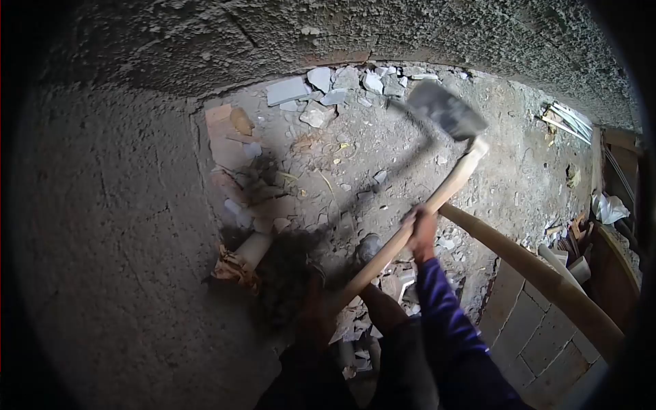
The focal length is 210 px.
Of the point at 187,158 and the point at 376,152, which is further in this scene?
the point at 376,152

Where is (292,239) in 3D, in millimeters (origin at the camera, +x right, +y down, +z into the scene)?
(-162, 149, 855)

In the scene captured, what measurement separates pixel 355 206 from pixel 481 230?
47.4 cm

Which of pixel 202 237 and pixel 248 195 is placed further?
pixel 248 195

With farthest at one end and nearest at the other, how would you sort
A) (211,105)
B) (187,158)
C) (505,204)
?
(505,204), (211,105), (187,158)

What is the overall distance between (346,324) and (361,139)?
0.91 metres

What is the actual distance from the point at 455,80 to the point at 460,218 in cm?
54.4

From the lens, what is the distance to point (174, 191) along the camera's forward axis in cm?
49.2

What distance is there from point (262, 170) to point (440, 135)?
2.312 feet

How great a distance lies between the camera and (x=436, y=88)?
43.6 cm

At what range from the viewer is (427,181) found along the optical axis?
0.76m

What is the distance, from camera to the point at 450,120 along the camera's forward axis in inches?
20.68

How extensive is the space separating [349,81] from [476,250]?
941 millimetres

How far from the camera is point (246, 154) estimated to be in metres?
0.72

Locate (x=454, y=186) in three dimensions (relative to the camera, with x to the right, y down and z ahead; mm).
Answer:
(301, -42, 455)

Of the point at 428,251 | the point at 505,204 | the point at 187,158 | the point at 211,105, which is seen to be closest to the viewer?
the point at 428,251

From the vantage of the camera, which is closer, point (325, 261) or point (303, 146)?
point (303, 146)

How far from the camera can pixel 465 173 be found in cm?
46.2

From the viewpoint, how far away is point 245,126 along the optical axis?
2.200ft

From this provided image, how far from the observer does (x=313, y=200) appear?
2.550 ft

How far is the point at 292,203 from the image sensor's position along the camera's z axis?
2.411 feet

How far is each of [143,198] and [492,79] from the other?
1.27m

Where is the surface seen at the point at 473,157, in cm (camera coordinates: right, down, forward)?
(38.6, -12.4, 46.7)
